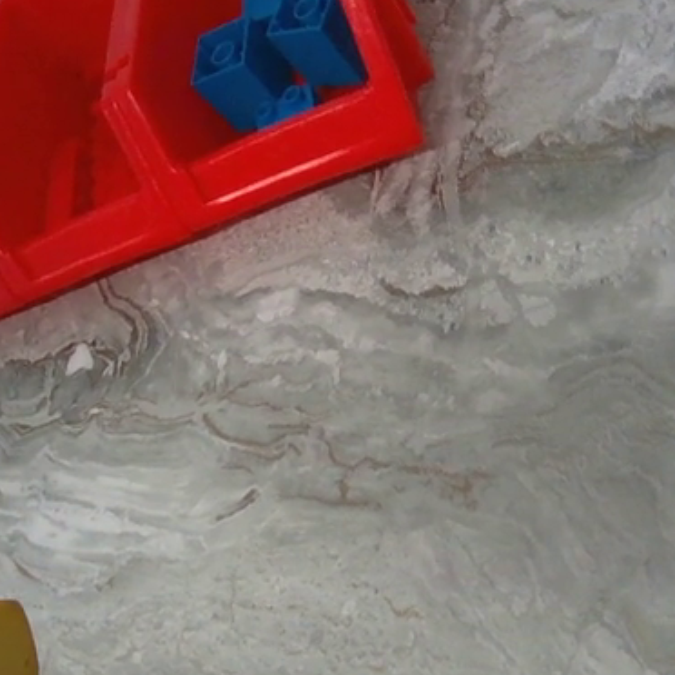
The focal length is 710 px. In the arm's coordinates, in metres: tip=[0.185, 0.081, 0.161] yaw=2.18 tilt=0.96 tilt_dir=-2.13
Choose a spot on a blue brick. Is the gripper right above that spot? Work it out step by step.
Blue brick: pixel (309, 29)
Going straight down, the gripper lands at: (625, 648)
Offset right in the picture ≈ -0.088 m
Offset up in the picture ≈ 0.257 m
Picture right, in the arm's axes = (cos(yaw), sin(yaw)) = (cos(2.18), sin(2.18)) = (-0.572, 0.820)
Picture up, in the arm's axes = (-sin(yaw), cos(yaw)) = (-0.820, -0.572)
Move = offset right · picture right + offset up · picture up = -0.088 · (-0.572, 0.820) + 0.257 · (-0.820, -0.572) = (-0.160, -0.219) m
Target = tip + move = (0.185, 0.081) + (-0.160, -0.219) = (0.025, -0.138) m
Distance to move = √((-0.160)² + (-0.219)²) = 0.271 m
Lined up (within 0.02 m)? 0.271 ≥ 0.02, so no
